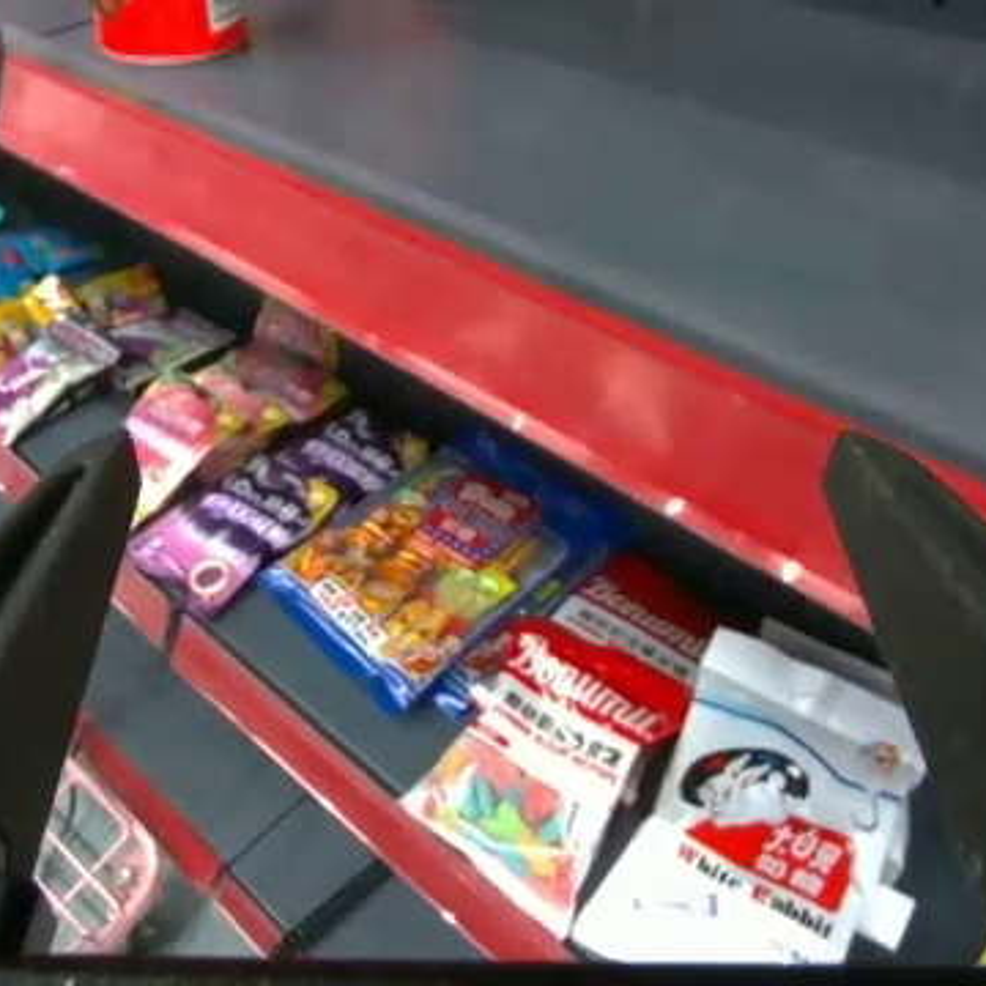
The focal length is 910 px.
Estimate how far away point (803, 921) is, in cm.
48.5
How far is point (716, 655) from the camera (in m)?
0.577
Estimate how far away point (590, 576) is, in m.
0.691
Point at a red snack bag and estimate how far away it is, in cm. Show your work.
Location: (579, 710)
Endpoints: (483, 869), (606, 646)
Size in pixels = √((606 - 483)² + (869 - 646)²) = 255 px
Actual size ≈ 16.2 cm
Depth = focal length × actual size / size in pixels = 910 × 16.2 / 255 = 57.8 cm
